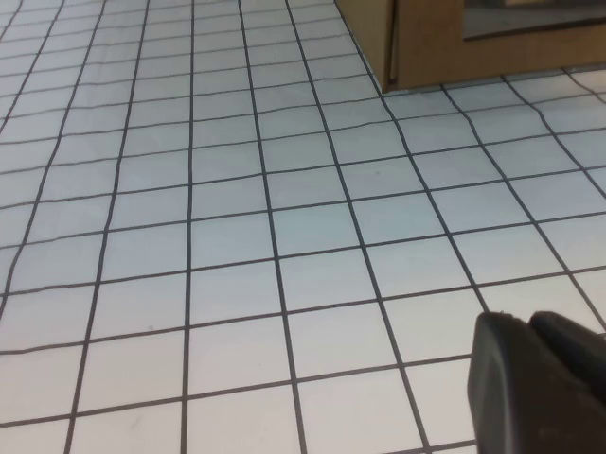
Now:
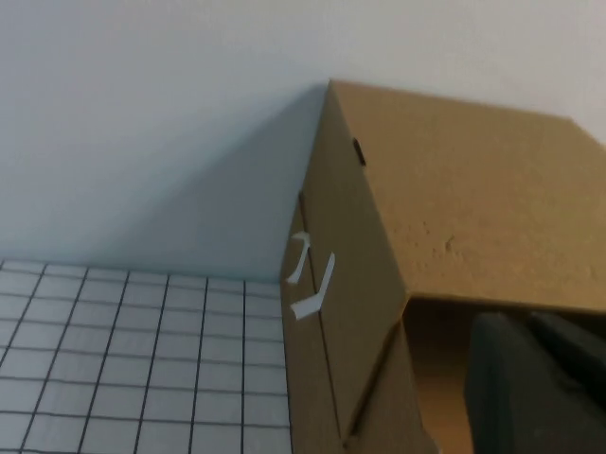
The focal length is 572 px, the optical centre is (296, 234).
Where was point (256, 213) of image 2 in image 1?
out of view
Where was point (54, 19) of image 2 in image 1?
out of view
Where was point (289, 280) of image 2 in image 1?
out of view
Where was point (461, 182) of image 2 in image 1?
out of view
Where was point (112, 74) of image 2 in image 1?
out of view
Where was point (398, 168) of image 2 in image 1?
out of view
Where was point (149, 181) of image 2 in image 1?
out of view
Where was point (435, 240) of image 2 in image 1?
out of view
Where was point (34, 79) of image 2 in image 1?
out of view
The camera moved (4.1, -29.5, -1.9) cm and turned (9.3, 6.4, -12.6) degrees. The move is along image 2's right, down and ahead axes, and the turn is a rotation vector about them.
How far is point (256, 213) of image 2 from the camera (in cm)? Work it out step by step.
Same point in image 1: out of view, so can't triangulate
Estimated depth: about 66.3 cm
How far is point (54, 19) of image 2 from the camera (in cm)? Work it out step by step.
Same point in image 1: out of view, so can't triangulate
Estimated depth: about 52.6 cm
